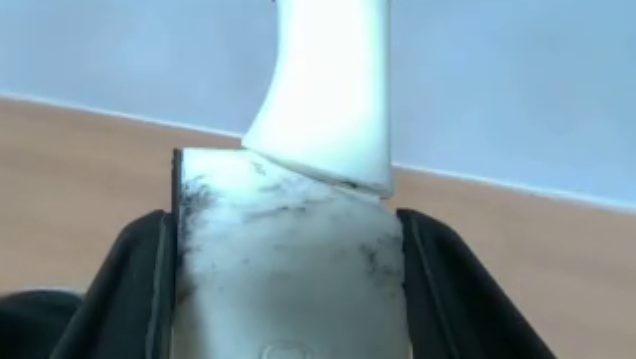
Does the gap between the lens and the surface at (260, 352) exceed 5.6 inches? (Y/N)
N.

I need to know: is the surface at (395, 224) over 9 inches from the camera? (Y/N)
N.

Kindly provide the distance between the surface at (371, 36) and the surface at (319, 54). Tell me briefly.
About 0.5 inches, straight-line.

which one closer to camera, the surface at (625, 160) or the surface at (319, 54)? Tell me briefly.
Going with the surface at (319, 54).

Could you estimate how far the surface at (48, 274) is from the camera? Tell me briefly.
About 24.7 inches.

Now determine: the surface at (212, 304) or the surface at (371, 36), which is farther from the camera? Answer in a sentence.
The surface at (371, 36) lies farther out.

